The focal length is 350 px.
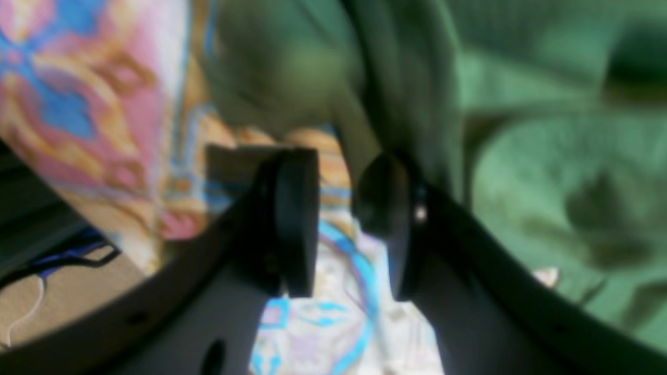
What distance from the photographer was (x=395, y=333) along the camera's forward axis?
0.149m

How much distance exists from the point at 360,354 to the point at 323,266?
0.150 feet

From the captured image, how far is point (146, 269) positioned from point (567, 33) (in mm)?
160

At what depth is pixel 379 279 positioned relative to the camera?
140mm

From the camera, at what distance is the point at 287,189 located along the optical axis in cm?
8.7

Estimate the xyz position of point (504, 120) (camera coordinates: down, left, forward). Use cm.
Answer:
(-2.0, -5.2, 10.4)

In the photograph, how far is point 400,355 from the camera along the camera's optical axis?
152 mm

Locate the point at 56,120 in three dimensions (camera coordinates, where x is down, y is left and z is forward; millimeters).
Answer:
(-22, 92, 118)

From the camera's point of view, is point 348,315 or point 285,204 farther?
point 348,315

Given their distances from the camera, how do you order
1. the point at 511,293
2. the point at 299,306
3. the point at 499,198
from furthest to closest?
the point at 299,306
the point at 499,198
the point at 511,293

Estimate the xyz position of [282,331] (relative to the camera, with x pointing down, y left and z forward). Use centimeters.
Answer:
(6.0, 2.1, 14.3)

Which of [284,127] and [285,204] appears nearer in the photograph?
[285,204]

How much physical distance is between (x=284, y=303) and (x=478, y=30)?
0.386 ft

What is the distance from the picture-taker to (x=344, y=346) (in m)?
0.147

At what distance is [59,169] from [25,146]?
0.012 m

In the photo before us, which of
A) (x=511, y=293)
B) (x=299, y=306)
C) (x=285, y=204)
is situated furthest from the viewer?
(x=299, y=306)

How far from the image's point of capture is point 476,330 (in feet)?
0.220

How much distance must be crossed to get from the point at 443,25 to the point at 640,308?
0.448 ft

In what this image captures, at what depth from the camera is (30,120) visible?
117 millimetres

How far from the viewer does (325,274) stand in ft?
0.454

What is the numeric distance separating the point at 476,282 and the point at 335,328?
0.307 feet

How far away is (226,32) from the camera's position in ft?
0.385

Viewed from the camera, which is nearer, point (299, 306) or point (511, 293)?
point (511, 293)
